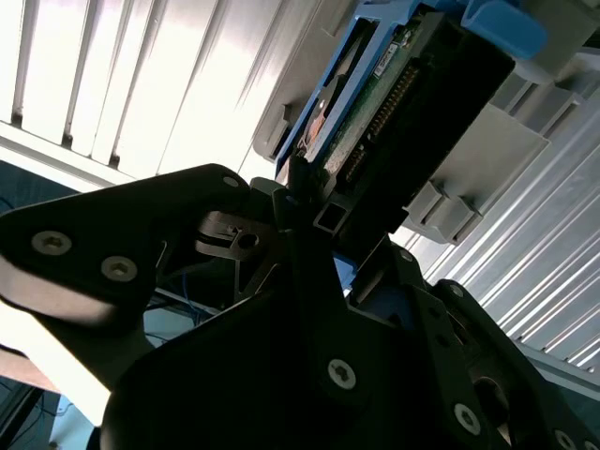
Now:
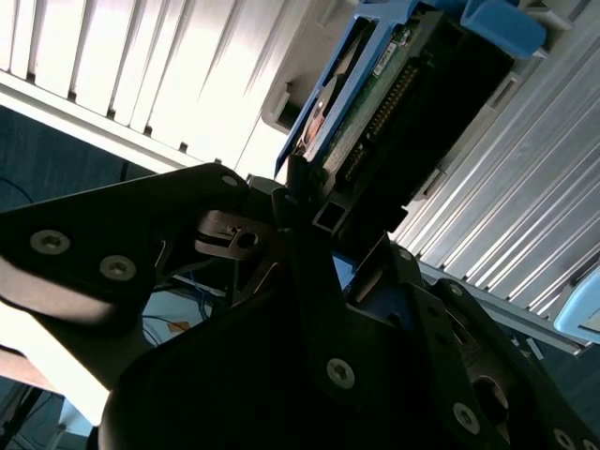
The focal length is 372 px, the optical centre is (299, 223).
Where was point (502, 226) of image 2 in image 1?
[545, 271]
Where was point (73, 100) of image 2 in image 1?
[19, 123]
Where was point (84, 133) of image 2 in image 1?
[35, 163]
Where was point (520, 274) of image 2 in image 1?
[562, 324]
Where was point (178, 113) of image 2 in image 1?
[150, 140]
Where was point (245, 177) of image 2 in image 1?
hidden
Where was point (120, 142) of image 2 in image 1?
[81, 173]
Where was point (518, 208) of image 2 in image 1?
[565, 251]
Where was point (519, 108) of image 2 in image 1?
[576, 134]
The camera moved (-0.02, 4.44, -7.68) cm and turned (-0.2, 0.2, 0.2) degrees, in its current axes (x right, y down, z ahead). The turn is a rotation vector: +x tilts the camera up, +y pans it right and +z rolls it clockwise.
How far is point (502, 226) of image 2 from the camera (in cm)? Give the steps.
Same point in image 1: (545, 271)
Lens distortion: small
Corrected for the turn = (545, 271) rotated by (0.2, -0.2, -0.2) degrees = (543, 269)
Parallax in y = 269 - 226 = 43 px
Pixels from centre = 269 - 223 = 46 px
Depth = (focal length * move down - pixels from centre * move ahead) / parallax = (372 * 4.44 - 46 * (-7.68)) / 43 = (1651.68 - (-353.28)) / 43 = 2004.96 / 43 = 46.6 cm
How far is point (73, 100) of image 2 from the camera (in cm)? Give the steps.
Same point in image 1: (19, 123)
Lens distortion: small
Corrected for the turn = (19, 123) rotated by (0.2, -0.2, -0.2) degrees = (16, 122)
Parallax in x = 16 - 73 = -57 px
Pixels from centre = 16 - 299 = -283 px
Depth = (focal length * move right - pixels from centre * move ahead) / parallax = (372 * (-0.02) - (-283) * (-7.68)) / (-57) = (-7.44 - 2173.44) / (-57) = -2180.88 / (-57) = 38.3 cm
